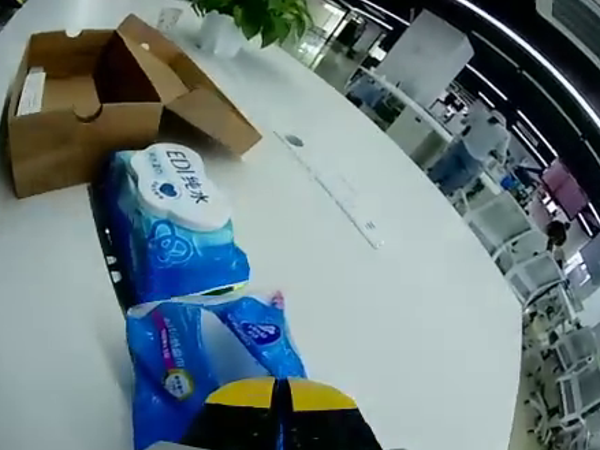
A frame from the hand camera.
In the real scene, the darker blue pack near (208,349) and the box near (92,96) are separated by 41.7 centimetres, point to point.
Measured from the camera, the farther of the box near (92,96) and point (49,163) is the box near (92,96).
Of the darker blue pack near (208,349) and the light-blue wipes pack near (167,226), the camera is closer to the darker blue pack.
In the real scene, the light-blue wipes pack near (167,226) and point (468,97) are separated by 697.1 centimetres, point to point.
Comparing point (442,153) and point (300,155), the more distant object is point (442,153).
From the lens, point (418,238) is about 54.7 centimetres away.
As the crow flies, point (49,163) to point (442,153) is 294.8 centimetres.
